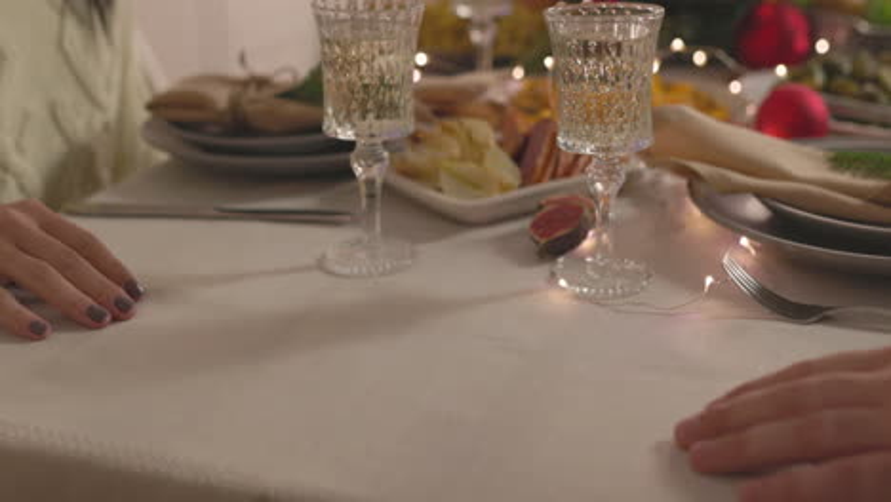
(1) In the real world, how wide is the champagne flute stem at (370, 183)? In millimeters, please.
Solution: roughly 15mm
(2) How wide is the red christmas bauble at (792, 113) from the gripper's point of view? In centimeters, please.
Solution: roughly 6cm
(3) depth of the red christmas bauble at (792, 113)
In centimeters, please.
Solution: roughly 121cm
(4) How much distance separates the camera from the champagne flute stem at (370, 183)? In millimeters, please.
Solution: roughly 956mm
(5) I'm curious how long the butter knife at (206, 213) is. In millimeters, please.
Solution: roughly 218mm
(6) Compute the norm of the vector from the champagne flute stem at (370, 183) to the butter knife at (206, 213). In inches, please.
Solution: roughly 6in
